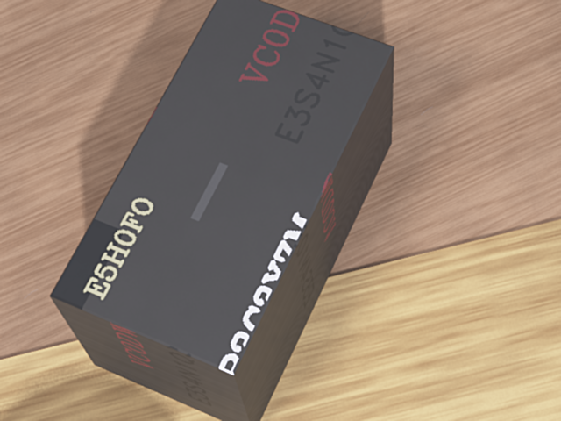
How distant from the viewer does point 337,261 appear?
498mm

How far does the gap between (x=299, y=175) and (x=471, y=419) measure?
0.383 feet

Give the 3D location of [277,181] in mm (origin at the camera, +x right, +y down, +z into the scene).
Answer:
(-1, -10, 428)

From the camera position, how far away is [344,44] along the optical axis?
450 mm

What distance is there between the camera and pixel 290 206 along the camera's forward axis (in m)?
0.424

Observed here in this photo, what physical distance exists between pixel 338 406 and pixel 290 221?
0.088 m

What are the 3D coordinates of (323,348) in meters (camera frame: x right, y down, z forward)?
(0.017, 0.053, 0.480)

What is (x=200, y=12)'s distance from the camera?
21.77 inches

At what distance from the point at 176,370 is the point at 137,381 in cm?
4.9

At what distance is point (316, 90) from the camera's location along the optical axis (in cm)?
44.2

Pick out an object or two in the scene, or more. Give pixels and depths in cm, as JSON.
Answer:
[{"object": "box", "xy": [232, 208], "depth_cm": 42.5}]

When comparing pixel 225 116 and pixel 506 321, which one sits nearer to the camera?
pixel 225 116

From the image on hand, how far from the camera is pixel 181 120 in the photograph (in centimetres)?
44.1

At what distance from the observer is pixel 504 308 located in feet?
1.583

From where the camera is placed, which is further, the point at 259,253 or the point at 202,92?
the point at 202,92

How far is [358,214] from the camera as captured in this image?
506mm

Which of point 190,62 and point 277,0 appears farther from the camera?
point 277,0

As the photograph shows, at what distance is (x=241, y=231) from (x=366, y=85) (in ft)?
0.232
